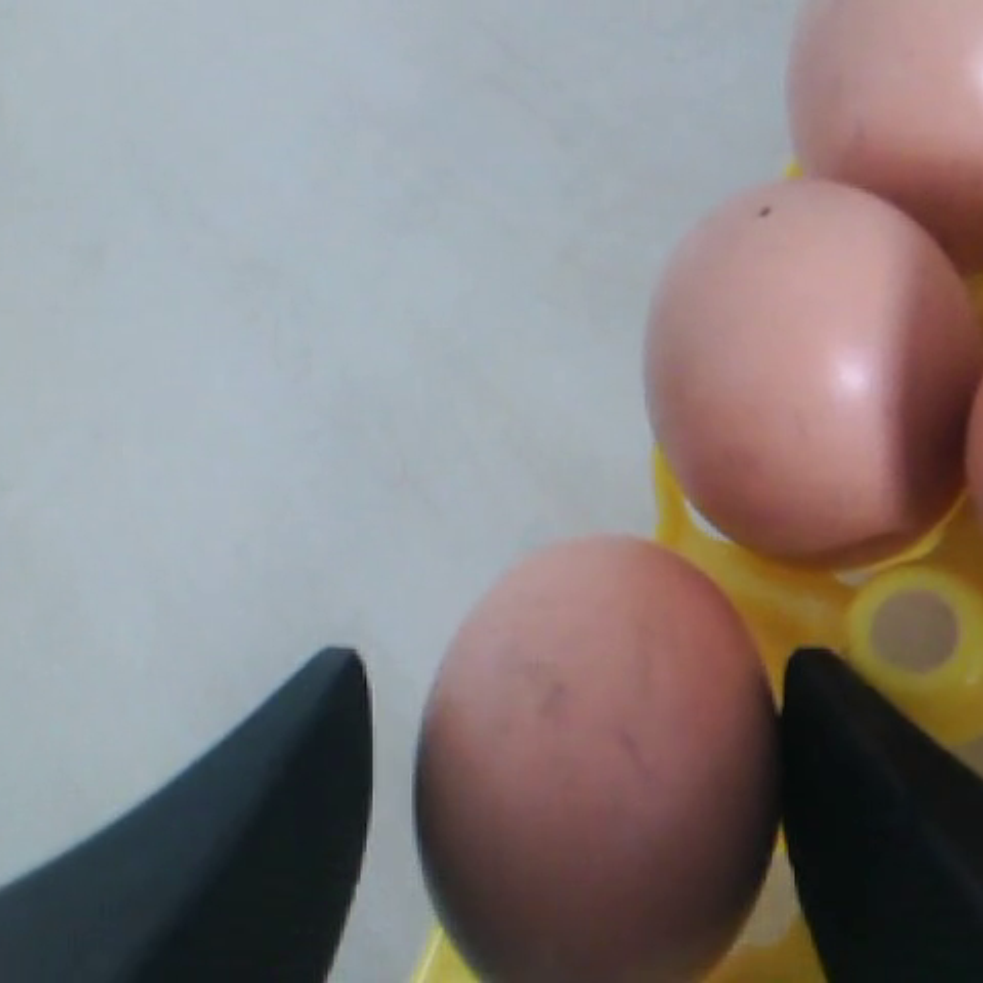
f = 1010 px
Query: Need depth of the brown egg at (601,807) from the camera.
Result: 10 cm
